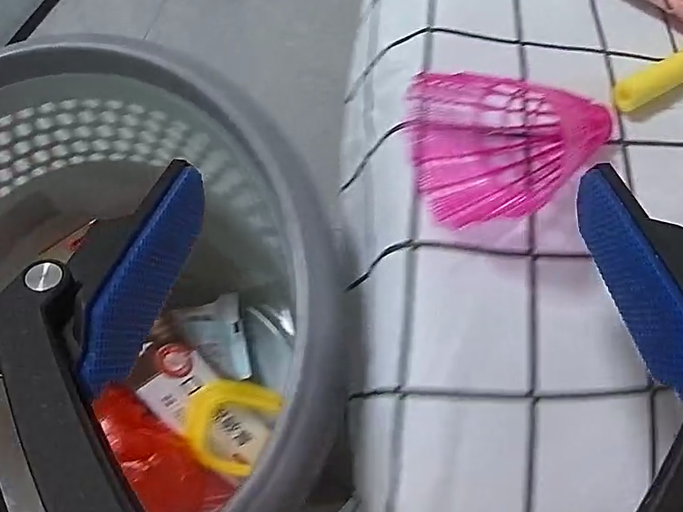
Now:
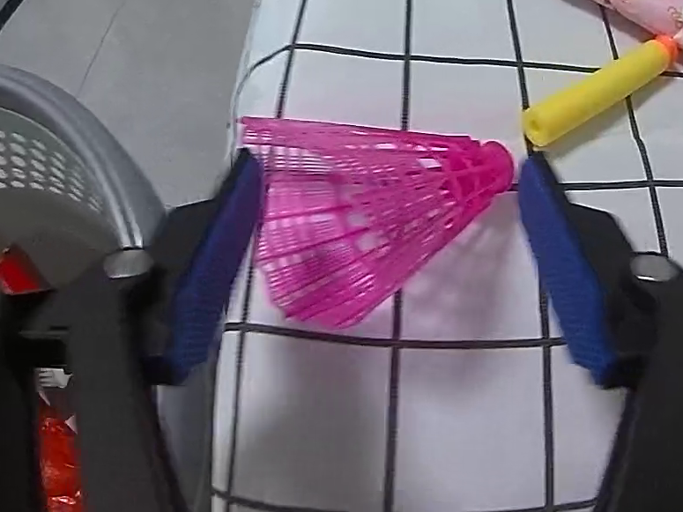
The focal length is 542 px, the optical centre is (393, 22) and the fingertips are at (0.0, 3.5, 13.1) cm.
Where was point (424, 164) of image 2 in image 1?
[546, 120]
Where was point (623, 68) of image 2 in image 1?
out of view
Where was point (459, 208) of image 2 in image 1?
[572, 154]
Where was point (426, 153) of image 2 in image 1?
[548, 111]
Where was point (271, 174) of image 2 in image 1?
[428, 125]
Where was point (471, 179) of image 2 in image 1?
[580, 132]
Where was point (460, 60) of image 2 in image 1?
[560, 47]
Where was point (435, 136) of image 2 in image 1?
[555, 97]
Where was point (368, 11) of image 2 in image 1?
[486, 6]
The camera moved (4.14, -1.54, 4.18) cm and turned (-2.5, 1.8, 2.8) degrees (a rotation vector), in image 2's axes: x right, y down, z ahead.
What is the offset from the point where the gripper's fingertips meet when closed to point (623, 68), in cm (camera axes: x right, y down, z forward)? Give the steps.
Match in image 1: out of view, so can't triangulate
Estimated depth ~ 16.9 cm
Right of the camera ~ 7.7 cm
Down from the camera ~ 1.5 cm
Offset = (right, down, depth) - fingertips = (7.7, 1.5, 16.9) - (0.0, 3.5, 13.1) = (7.7, -2.0, 3.8) cm
Between the fingers? no
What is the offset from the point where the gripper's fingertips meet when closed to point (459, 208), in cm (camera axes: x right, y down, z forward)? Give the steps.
Match in image 1: (572, 154)
Lens distortion: too large to triangulate
Estimated depth ~ 13.8 cm
Right of the camera ~ 1.8 cm
Down from the camera ~ 5.0 cm
Offset = (right, down, depth) - fingertips = (1.8, 5.0, 13.8) - (0.0, 3.5, 13.1) = (1.8, 1.5, 0.7) cm
Between the fingers? maybe
